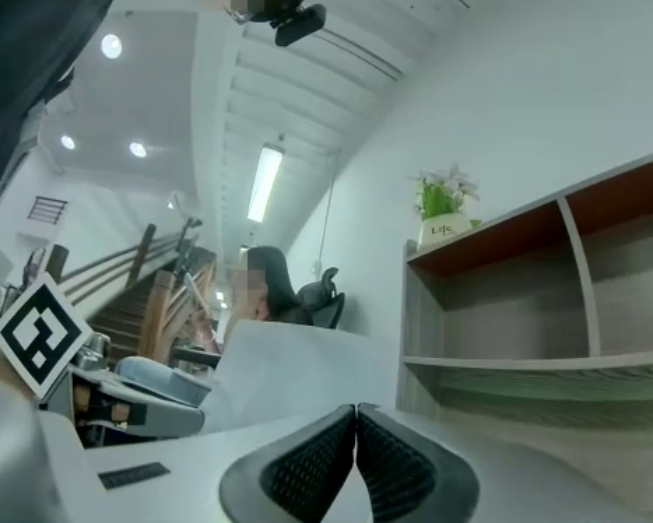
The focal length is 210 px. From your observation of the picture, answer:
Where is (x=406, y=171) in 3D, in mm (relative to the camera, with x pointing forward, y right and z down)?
(838, 325, -393)

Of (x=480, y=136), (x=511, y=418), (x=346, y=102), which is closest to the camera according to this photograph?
(x=511, y=418)

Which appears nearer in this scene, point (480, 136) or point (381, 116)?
point (480, 136)

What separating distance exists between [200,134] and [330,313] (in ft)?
7.032

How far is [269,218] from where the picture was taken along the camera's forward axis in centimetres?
340.5

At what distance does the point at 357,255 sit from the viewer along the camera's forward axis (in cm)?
101.4

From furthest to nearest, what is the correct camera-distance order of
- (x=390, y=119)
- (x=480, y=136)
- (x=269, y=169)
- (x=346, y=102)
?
(x=269, y=169) → (x=346, y=102) → (x=390, y=119) → (x=480, y=136)

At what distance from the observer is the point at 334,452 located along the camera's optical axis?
7.4 cm

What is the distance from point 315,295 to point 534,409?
34.51 inches

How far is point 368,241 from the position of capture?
95.7cm

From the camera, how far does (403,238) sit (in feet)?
2.341

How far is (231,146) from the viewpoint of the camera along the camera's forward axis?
2.194 m

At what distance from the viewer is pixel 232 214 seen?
3.388 metres

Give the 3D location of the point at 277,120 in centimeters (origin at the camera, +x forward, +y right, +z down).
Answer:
(190.4, -49.2, -135.4)

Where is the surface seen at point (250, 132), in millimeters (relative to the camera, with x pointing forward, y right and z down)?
(2033, -788, -1331)

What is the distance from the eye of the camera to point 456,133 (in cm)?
60.8

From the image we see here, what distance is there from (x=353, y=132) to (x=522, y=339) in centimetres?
213.5

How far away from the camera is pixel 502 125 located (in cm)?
43.0

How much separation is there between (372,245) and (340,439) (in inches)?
34.04

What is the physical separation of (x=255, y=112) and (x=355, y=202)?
4.836 feet

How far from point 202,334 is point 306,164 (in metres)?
2.173

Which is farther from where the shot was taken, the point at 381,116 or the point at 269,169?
the point at 269,169

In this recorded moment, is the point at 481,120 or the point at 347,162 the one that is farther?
the point at 347,162
